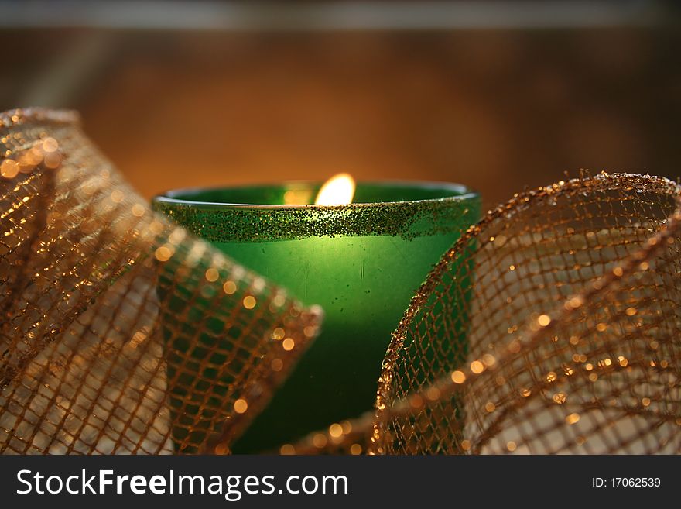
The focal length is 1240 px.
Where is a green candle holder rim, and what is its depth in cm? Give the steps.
Location: (322, 215)
Edge pixels: (155, 208), (480, 206)
Size in the image = √((480 − 155)² + (208 − 206)²) = 325 px
Actual size ≈ 5.8 cm
Depth = focal length × actual size ÷ size in the image = 1240 × 5.8 ÷ 325 = 22.1 cm
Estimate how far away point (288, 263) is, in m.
0.222
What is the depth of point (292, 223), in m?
0.217
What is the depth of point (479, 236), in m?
0.230
